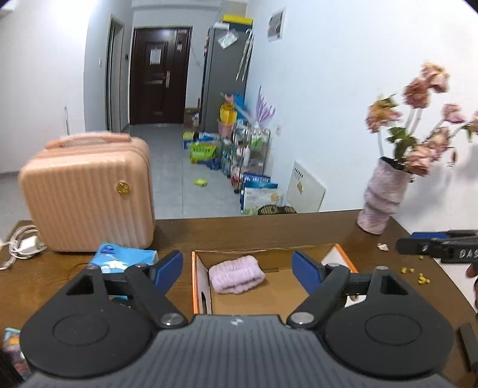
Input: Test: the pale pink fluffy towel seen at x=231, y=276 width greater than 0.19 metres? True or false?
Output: false
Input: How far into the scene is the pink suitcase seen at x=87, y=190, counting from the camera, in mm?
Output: 350 millimetres
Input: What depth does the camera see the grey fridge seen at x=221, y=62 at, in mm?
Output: 2441 millimetres
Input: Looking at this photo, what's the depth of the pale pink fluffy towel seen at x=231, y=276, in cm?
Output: 40.4 centimetres
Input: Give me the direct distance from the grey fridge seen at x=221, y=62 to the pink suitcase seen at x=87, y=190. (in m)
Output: 2.706 metres
